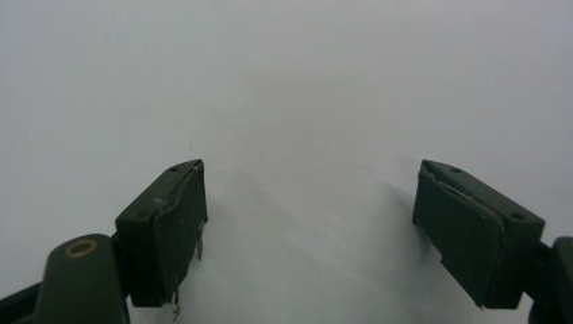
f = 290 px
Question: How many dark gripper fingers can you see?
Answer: You can see two dark gripper fingers.

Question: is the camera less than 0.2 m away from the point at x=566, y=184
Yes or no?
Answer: Yes.

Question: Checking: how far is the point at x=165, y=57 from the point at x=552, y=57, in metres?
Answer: About 0.196 m.

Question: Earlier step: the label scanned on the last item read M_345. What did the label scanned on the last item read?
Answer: The label read M_345.

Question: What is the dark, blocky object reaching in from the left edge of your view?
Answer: A gripper finger

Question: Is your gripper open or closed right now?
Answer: Your gripper is open.

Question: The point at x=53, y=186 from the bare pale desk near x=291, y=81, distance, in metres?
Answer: About 0.107 m.

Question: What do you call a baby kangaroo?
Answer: A baby kangaroo is called a joey.

